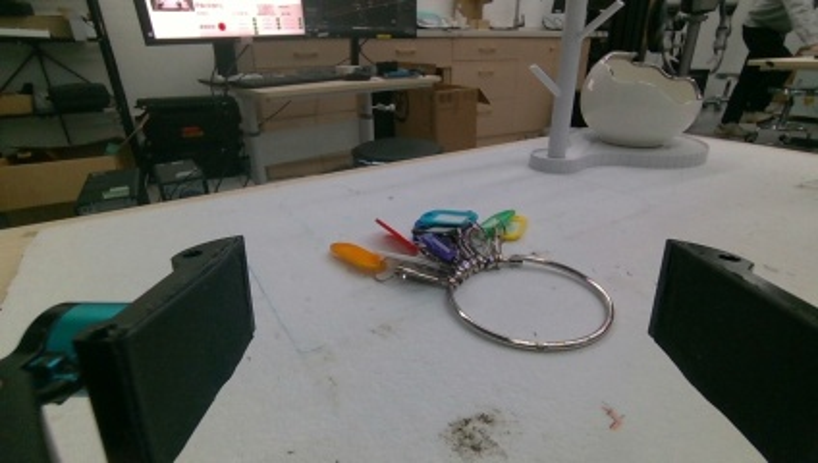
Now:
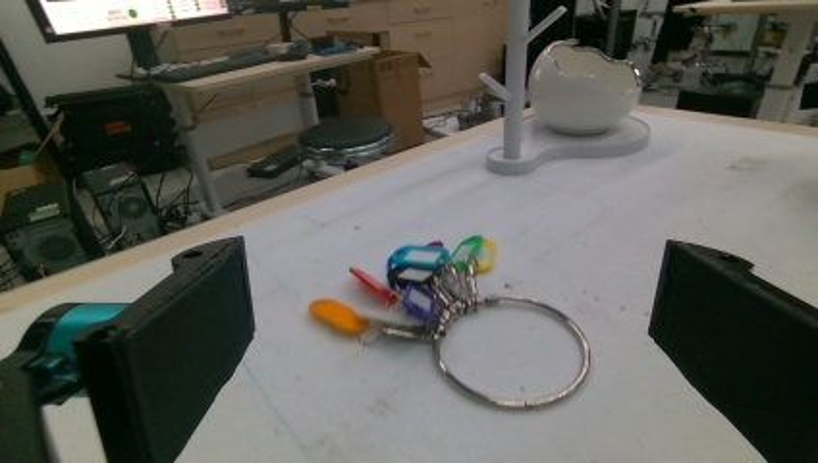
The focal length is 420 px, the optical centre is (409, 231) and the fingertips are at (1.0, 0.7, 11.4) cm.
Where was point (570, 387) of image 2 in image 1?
[589, 336]
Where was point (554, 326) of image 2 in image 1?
[579, 290]
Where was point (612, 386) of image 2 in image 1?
[635, 343]
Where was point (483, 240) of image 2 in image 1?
[515, 215]
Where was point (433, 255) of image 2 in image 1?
[461, 217]
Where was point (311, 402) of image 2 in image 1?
[316, 318]
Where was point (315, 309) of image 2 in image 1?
[336, 249]
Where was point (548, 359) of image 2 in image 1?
[568, 314]
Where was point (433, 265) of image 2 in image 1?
[459, 224]
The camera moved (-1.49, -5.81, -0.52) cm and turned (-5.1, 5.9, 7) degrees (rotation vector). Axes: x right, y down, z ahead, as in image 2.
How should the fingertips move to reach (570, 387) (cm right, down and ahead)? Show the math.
Match in image 1: (589, 336)
Lens distortion: small
Corrected for the turn = (589, 336) rotated by (5.1, -5.9, -7) degrees = (546, 275)
Shift in y = 275 - 387 = -112 px
Pixels from centre = 275 - 231 = 44 px
Depth = (focal length * move down - pixels from centre * move ahead) / shift = (420 * (-5.81) - 44 * (-0.52)) / (-112) = (-2440.2 - (-22.88)) / (-112) = -2417.32 / (-112) = 21.6 cm
Right of the camera = (x - centre x) * depth / focal length = (570 - 409) * 21.6 / 420 = 8.3 cm
Down from the camera = (y - centre y) * depth / focal length = (387 - 231) * 21.6 / 420 = 8.0 cm
Offset = (right, down, depth) - fingertips = (8.3, 8.0, 21.6) - (1.0, 0.7, 11.4) = (7.3, 7.3, 10.2) cm
Is that point where the fingertips would close? no
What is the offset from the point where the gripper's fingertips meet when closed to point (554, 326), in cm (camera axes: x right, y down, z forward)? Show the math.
Match in image 1: (579, 290)
Lens distortion: small
Corrected for the turn = (579, 290) rotated by (5.1, -5.9, -7) degrees = (533, 233)
Shift in y = 233 - 326 = -93 px
Pixels from centre = 233 - 231 = 2 px
Depth = (focal length * move down - pixels from centre * move ahead) / shift = (420 * (-5.81) - 2 * (-0.52)) / (-93) = (-2440.2 - (-1.04)) / (-93) = -2439.16 / (-93) = 26.2 cm
Right of the camera = (x - centre x) * depth / focal length = (554 - 409) * 26.2 / 420 = 9.0 cm
Down from the camera = (y - centre y) * depth / focal length = (326 - 231) * 26.2 / 420 = 5.9 cm
Offset = (right, down, depth) - fingertips = (9.0, 5.9, 26.2) - (1.0, 0.7, 11.4) = (8.0, 5.2, 14.8) cm
Is that point where the fingertips would close? no
